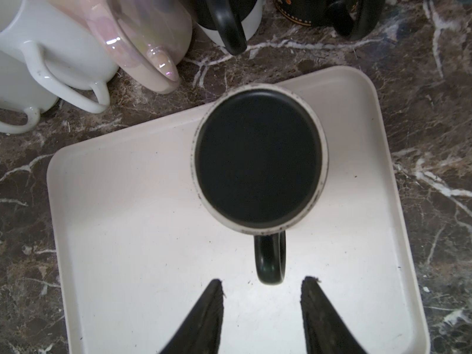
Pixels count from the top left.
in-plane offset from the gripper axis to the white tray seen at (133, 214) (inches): left 5.9 / down 2.2
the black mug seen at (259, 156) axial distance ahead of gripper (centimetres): 4.2
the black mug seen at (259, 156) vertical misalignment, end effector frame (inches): up 1.8
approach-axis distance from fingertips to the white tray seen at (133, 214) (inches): 5.1
